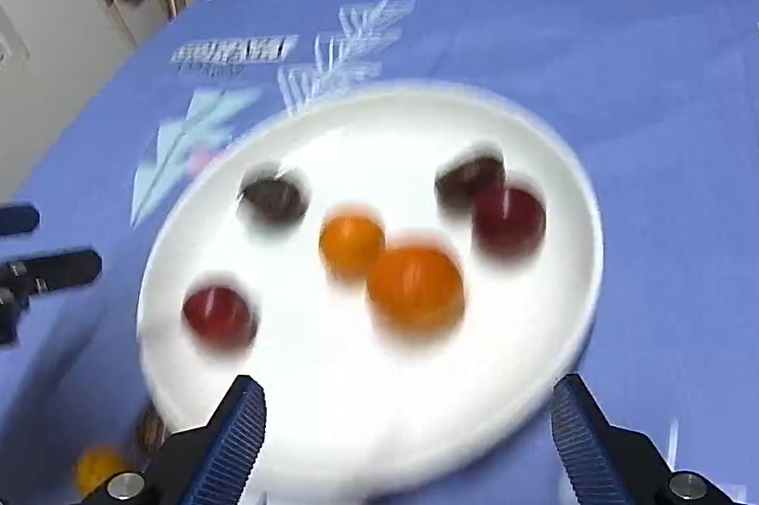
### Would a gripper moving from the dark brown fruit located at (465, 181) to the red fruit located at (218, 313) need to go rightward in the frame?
no

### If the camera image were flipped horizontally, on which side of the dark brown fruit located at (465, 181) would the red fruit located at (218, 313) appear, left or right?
right

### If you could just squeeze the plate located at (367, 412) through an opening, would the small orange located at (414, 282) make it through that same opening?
yes

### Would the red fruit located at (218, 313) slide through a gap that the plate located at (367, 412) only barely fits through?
yes

